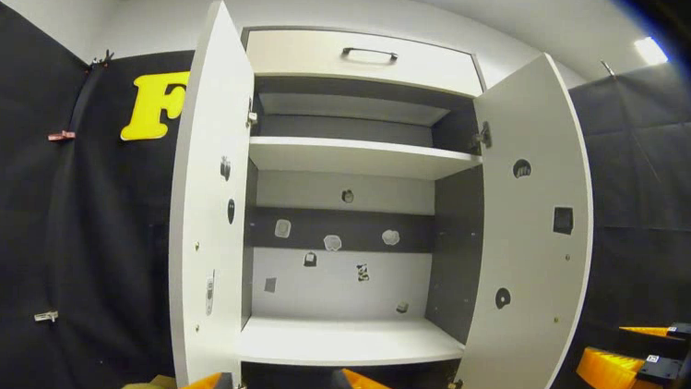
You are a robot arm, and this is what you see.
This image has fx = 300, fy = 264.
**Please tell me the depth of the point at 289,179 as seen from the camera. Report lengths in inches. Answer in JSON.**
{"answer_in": 31.3}

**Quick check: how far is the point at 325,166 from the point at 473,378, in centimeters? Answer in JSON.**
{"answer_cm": 63.3}

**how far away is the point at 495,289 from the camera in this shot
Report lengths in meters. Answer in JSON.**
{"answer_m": 0.471}

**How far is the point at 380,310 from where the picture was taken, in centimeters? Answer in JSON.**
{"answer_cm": 78.1}

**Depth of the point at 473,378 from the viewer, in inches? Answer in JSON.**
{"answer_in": 17.4}

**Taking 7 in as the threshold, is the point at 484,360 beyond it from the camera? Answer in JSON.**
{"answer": true}

